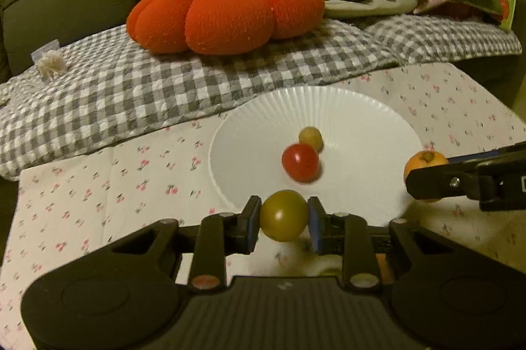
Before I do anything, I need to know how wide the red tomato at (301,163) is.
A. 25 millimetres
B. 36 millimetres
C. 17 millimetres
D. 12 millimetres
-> B. 36 millimetres
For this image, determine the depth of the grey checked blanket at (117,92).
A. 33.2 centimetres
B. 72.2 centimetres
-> A. 33.2 centimetres
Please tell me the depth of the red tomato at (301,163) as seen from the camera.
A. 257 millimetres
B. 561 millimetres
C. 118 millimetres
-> A. 257 millimetres
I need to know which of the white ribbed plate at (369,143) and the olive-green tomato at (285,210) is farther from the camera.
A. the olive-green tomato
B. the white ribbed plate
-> B. the white ribbed plate
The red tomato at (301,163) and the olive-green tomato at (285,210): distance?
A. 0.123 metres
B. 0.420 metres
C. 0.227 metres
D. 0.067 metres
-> A. 0.123 metres
